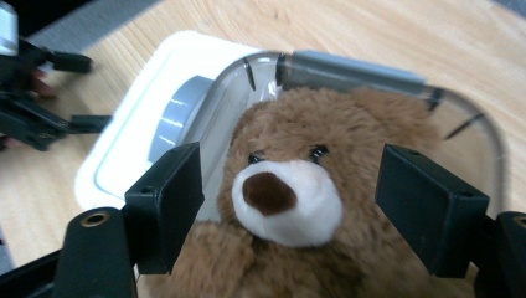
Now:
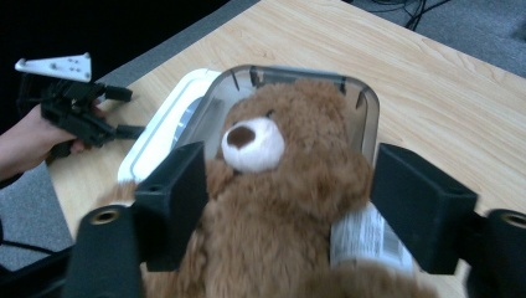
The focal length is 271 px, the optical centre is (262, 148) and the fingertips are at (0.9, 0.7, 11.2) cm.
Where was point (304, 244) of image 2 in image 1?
out of view
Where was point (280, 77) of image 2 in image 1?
[326, 77]
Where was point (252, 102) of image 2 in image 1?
[285, 125]
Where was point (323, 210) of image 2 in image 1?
out of view
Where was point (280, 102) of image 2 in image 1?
[336, 133]
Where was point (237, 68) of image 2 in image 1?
[255, 56]
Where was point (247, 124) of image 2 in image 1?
[280, 174]
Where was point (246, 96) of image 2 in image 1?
[266, 99]
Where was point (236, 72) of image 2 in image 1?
[253, 62]
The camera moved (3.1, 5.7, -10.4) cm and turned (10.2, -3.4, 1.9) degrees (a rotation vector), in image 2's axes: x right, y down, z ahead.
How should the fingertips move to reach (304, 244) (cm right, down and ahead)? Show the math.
In image 1: out of view, so can't triangulate
Depth by eye: about 18.3 cm
Right of the camera = (x - centre x) * depth / focal length = (304 - 262) * 18.3 / 271 = 2.8 cm
Down from the camera = (y - centre y) * depth / focal length = (244 - 148) * 18.3 / 271 = 6.5 cm
From the fingertips = (right, down, depth) - fingertips = (2.8, 6.5, 18.3) - (0.9, 0.7, 11.2) = (1.9, 5.8, 7.1) cm
If I closed now, would that point be between the fingertips? no
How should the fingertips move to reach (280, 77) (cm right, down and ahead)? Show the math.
In image 1: (326, 77)
Lens distortion: small
Corrected for the turn = (326, 77) rotated by (-10.2, 3.4, -1.9) degrees = (339, 124)
Parallax in x = 339 - 280 = 59 px
Pixels from centre = 339 - 262 = 77 px
Depth = (focal length * move right - pixels from centre * move ahead) / parallax = (271 * 3.1 - 77 * (-10.4)) / 59 = (840.1 - (-800.8)) / 59 = 1640.9 / 59 = 27.8 cm
Right of the camera = (x - centre x) * depth / focal length = (280 - 262) * 27.8 / 271 = 1.8 cm
Down from the camera = (y - centre y) * depth / focal length = (77 - 148) * 27.8 / 271 = -7.3 cm
From the fingertips = (right, down, depth) - fingertips = (1.8, -7.3, 27.8) - (0.9, 0.7, 11.2) = (0.9, -8.0, 16.6) cm
If I closed now, would that point be between the fingertips? no
